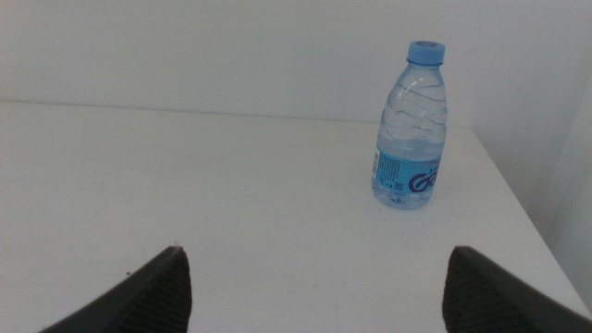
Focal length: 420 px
Operator: Robot, how far forward along the gripper's axis is the bottle from your fingertips? Use inches.
Robot: Close to 10.8 inches.
Operator: The bottle is on the left or the right of the end effector?
Robot: That's right.
